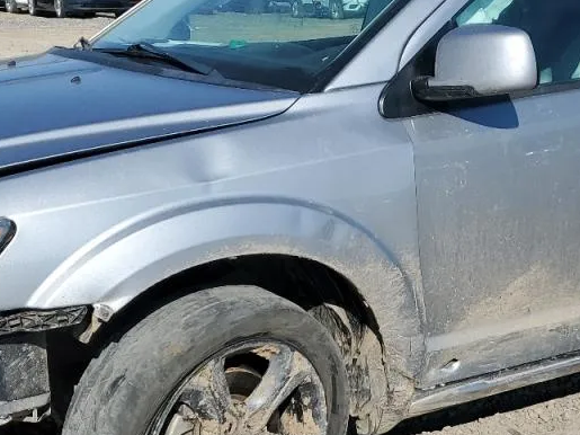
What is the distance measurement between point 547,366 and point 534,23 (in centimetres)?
113

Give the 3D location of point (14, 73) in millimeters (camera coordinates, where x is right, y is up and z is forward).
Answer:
(-918, 479, 4150)

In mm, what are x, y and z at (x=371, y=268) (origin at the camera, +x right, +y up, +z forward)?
(236, -149, 3543)

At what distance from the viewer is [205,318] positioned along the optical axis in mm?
3260

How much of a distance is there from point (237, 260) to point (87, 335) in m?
0.55

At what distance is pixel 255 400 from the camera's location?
3.43m

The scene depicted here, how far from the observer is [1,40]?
24102 mm

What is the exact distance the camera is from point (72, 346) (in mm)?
3404

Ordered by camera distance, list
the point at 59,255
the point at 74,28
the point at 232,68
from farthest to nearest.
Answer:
the point at 74,28 > the point at 232,68 > the point at 59,255

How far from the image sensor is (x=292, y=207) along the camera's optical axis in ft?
11.1

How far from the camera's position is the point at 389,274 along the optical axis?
11.7ft

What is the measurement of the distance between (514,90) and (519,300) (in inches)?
27.7

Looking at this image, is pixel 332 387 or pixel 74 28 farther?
pixel 74 28

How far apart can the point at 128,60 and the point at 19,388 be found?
4.72 ft

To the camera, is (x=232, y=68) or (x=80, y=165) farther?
(x=232, y=68)

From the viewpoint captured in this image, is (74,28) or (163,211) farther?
(74,28)

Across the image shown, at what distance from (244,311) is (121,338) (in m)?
0.33

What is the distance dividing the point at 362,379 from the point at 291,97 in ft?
2.94

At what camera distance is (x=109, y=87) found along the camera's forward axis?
3.76m

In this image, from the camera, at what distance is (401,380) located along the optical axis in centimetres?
372

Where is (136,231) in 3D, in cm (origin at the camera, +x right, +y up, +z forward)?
(-39, -4, 317)

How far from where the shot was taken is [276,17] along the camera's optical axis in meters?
4.19

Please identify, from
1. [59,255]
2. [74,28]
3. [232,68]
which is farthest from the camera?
[74,28]
